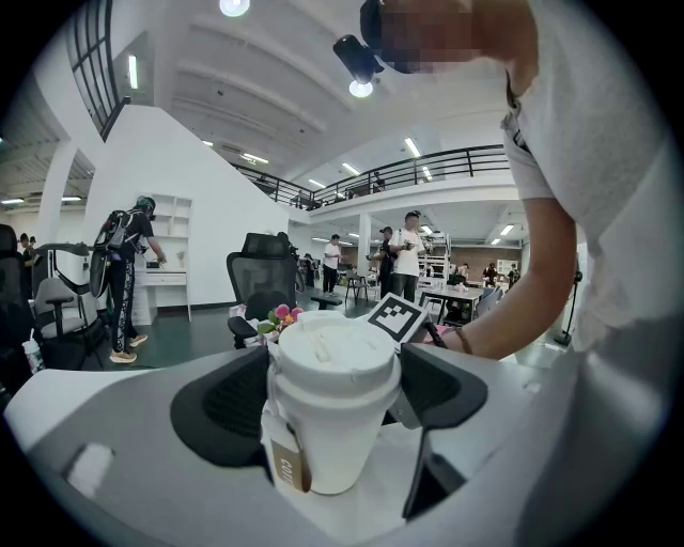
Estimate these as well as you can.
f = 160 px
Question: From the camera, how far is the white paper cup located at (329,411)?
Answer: 7.4 centimetres

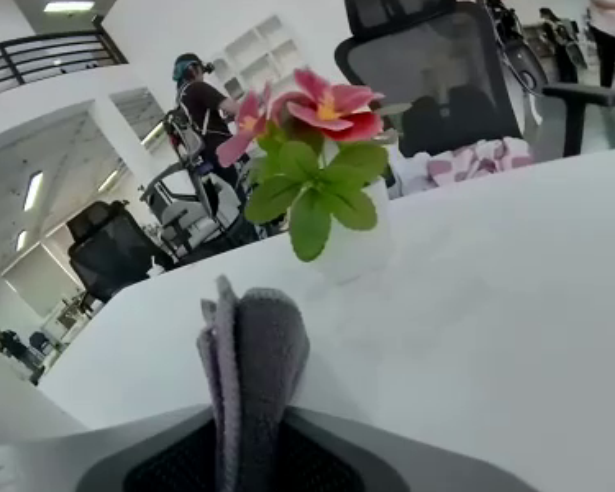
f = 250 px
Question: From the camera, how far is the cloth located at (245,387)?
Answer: 7.8 centimetres

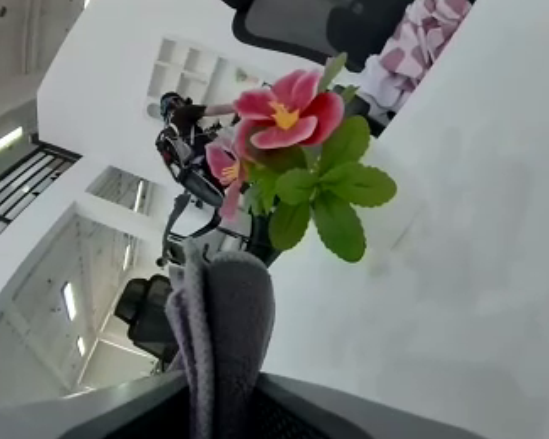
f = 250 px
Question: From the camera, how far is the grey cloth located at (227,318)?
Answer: 8.6 centimetres

